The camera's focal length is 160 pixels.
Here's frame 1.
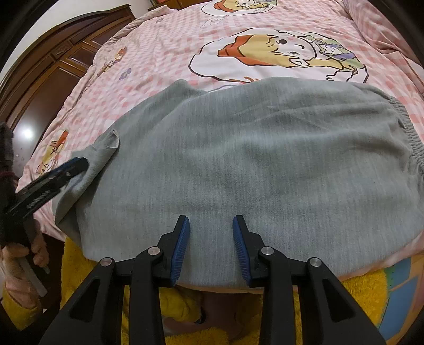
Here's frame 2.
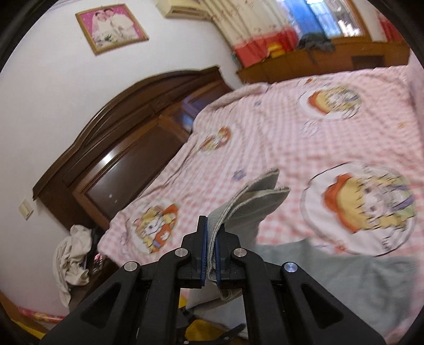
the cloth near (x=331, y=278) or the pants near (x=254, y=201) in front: the pants
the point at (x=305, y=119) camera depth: 63.7 cm
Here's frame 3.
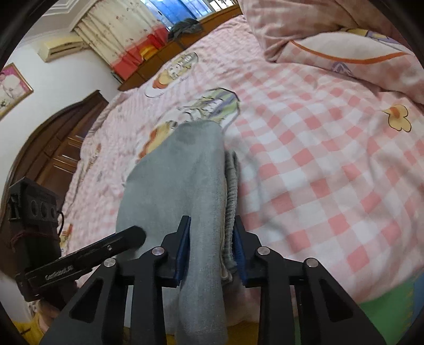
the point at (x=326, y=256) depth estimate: 8.3 cm
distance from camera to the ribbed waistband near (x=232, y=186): 12.9 cm
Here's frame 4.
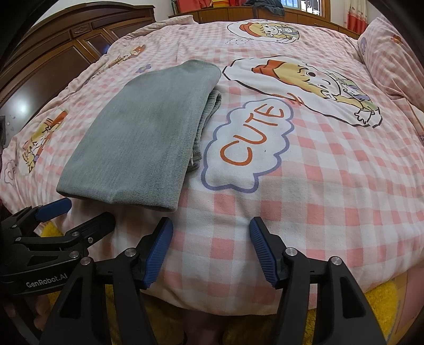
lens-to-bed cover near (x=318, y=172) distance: 11.6 cm
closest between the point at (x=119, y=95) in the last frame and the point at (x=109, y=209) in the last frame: the point at (x=109, y=209) in the last frame
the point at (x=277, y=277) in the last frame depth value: 6.1 cm
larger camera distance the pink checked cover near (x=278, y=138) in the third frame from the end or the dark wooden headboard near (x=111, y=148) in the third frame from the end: the dark wooden headboard
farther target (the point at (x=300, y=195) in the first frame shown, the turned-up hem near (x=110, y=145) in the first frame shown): the turned-up hem near (x=110, y=145) in the first frame shown
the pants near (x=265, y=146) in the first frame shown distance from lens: 12.1 cm
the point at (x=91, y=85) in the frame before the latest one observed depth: 146.0 cm
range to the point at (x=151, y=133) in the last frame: 12.6 cm
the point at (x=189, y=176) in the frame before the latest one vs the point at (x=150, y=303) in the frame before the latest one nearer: the point at (x=150, y=303) in the frame before the latest one
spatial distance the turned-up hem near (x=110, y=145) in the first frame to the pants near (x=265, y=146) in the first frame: 18.5 cm
